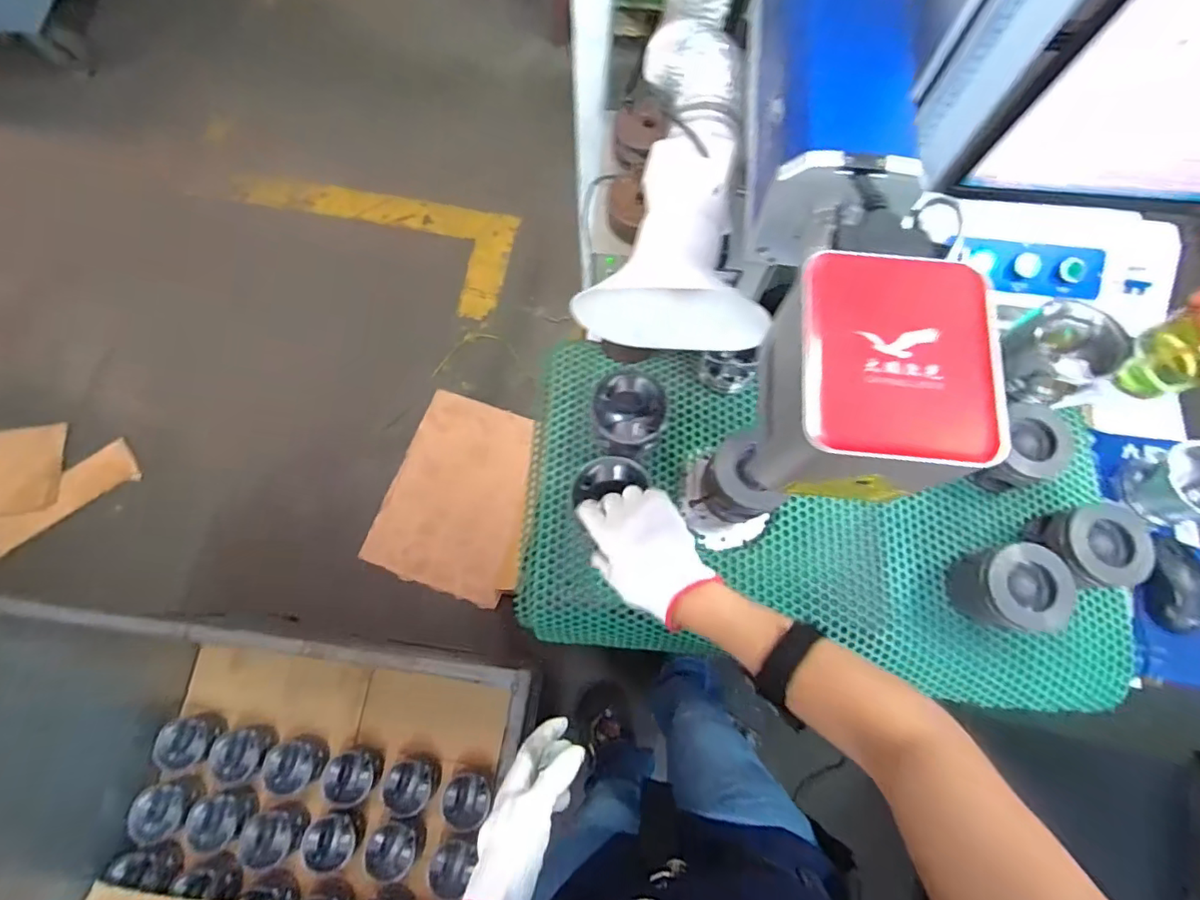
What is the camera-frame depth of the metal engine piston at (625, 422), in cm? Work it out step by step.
Edge pixels: (629, 369), (629, 458)
True size across the view ~ 10.7 cm
Size in the image = 458 - 369 = 89 px
Focal length ~ 560 px
Depth = focal length * true size / size in the image = 560 * 10.7 / 89 = 67.3 cm
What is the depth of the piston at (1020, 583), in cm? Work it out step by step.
Edge pixels: (945, 587), (1078, 587)
True size across the view ~ 14.5 cm
Size in the image = 1078 - 945 = 133 px
Depth = focal length * true size / size in the image = 560 * 14.5 / 133 = 61.1 cm
